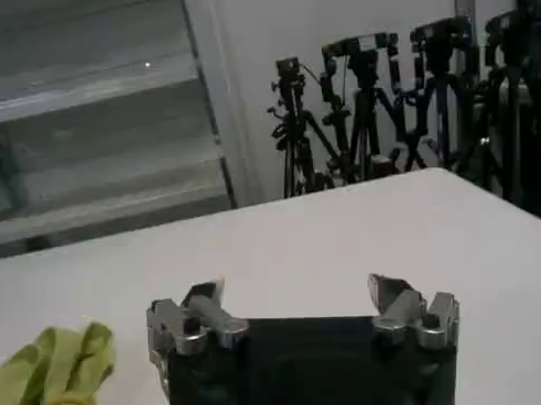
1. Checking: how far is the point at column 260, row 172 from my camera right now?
The camera sees the point at column 260, row 172 at a depth of 168.5 centimetres.
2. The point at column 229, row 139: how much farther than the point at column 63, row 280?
The depth of the point at column 229, row 139 exceeds that of the point at column 63, row 280 by 51.7 centimetres.
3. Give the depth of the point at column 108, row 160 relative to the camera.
The camera sees the point at column 108, row 160 at a depth of 151.2 centimetres.
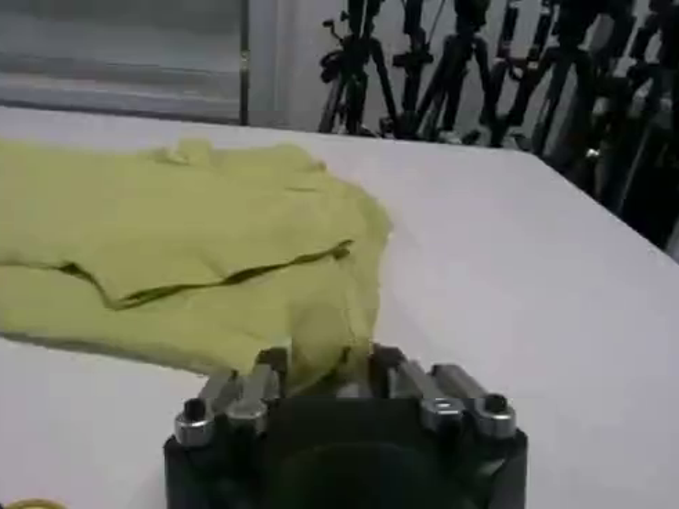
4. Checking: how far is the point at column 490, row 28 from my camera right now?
The camera sees the point at column 490, row 28 at a depth of 145.0 centimetres.
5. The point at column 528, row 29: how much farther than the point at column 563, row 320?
The depth of the point at column 528, row 29 exceeds that of the point at column 563, row 320 by 104.7 centimetres.
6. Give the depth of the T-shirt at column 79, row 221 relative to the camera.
The camera sees the T-shirt at column 79, row 221 at a depth of 33.3 centimetres.
